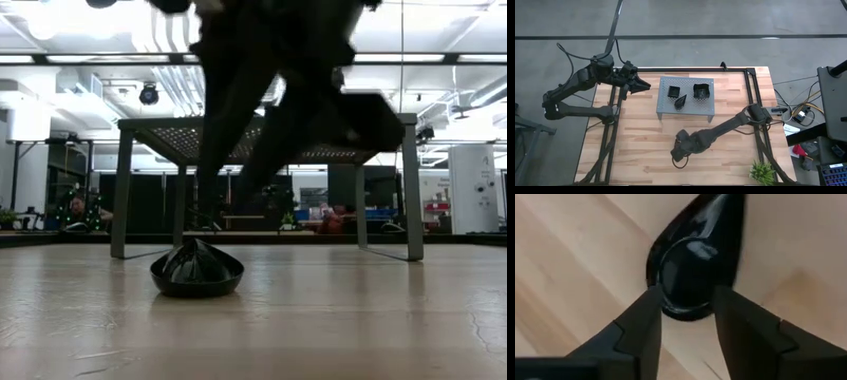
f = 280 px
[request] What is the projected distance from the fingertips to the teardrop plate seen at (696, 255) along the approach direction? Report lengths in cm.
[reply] Measured along the approach axis, the fingertips are short of the teardrop plate seen at (696, 255) by 4.6 centimeters.
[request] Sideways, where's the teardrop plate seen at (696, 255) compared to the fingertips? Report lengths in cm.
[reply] Relative to the jaws, the side-to-side position of the teardrop plate seen at (696, 255) is 0.5 centimeters right.
